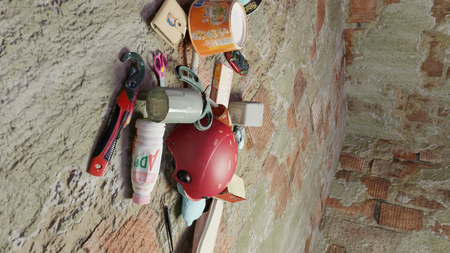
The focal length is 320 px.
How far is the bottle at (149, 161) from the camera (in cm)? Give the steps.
Edges: (150, 120), (140, 204)
Actual span parallel to the image plane ≈ 19.7 cm
Span in pixels = sqrt((150 - 140)^2 + (204 - 120)^2) = 85 px
Depth = focal length * actual span / span in pixels = 320 * 19.7 / 85 = 74.2 cm
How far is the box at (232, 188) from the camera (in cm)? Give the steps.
Edges: (212, 197), (245, 197)
Actual span parallel to the image plane ≈ 11.4 cm
Span in pixels = 245 - 212 = 33 px
Depth = focal length * actual span / span in pixels = 320 * 11.4 / 33 = 110.5 cm
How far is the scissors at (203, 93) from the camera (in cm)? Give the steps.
Edges: (183, 65), (206, 130)
Actual span parallel to the image plane ≈ 17.7 cm
Span in pixels = sqrt((206 - 183)^2 + (130 - 65)^2) = 69 px
Depth = focal length * actual span / span in pixels = 320 * 17.7 / 69 = 82.1 cm
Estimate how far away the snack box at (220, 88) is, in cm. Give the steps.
Edges: (224, 64), (218, 103)
Actual span parallel to the image plane ≈ 12.8 cm
Span in pixels = sqrt((224 - 218)^2 + (103 - 64)^2) = 39 px
Depth = focal length * actual span / span in pixels = 320 * 12.8 / 39 = 105.0 cm
